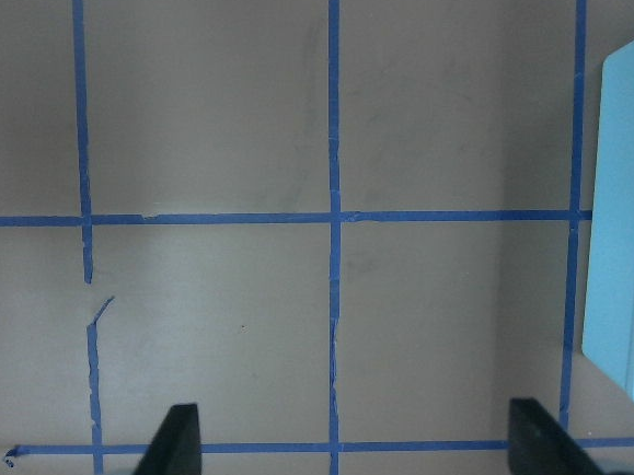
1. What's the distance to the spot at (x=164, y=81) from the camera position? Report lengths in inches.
19 in
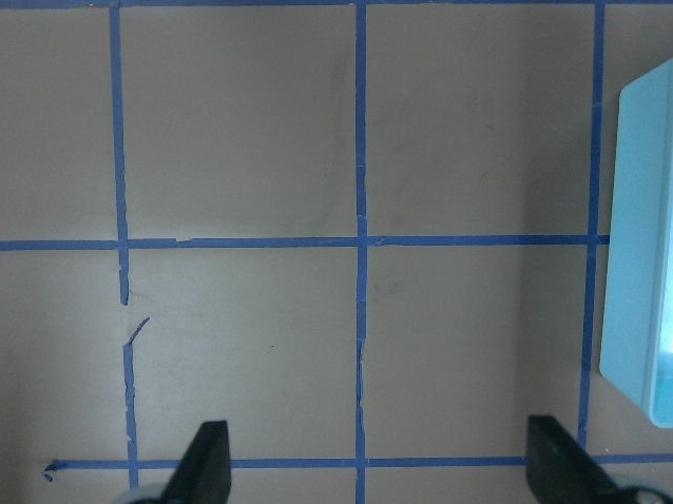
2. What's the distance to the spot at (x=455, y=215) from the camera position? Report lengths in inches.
20 in
